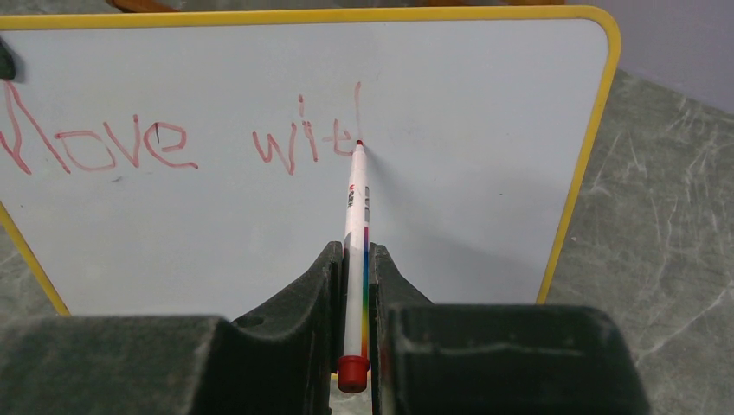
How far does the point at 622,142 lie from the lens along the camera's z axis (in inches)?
18.41

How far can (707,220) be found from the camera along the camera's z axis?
0.44 meters

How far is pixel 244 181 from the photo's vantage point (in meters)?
0.22

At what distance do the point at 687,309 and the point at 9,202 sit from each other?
58.4 centimetres

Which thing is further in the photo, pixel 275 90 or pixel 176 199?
pixel 176 199

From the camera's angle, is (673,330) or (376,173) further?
(673,330)

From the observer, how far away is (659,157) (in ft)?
1.52

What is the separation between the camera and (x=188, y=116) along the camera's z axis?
195 mm

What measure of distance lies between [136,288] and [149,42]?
0.16 m

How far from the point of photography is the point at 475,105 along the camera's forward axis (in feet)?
0.67

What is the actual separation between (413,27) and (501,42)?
46mm

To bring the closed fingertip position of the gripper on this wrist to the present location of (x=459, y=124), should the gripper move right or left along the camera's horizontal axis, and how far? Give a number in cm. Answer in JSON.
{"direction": "right", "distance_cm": 5.4}

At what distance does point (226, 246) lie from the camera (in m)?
0.24

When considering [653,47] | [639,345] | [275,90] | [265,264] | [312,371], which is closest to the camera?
[312,371]

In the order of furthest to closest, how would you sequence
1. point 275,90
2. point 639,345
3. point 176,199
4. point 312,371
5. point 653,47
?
point 653,47, point 639,345, point 176,199, point 275,90, point 312,371

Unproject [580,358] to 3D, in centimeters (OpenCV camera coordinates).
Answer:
(1.8, 1.3, 3.2)

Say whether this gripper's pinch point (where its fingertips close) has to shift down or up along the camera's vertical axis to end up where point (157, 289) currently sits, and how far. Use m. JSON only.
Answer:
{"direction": "down", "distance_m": 0.038}

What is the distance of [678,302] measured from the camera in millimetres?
398

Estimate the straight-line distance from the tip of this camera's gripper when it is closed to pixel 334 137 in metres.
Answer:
0.08

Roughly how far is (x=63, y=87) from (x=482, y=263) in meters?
0.26

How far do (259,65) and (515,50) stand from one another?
130 millimetres

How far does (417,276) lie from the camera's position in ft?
0.87

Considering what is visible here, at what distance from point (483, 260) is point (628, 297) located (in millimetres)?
242

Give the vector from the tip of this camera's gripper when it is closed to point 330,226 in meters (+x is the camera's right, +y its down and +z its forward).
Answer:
(-0.022, -0.006, 0.088)

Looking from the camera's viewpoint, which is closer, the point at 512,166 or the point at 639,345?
the point at 512,166

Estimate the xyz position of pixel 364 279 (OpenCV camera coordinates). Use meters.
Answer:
(-0.003, 0.026, 0.130)

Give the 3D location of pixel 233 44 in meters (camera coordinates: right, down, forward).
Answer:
(-0.068, -0.078, 0.180)
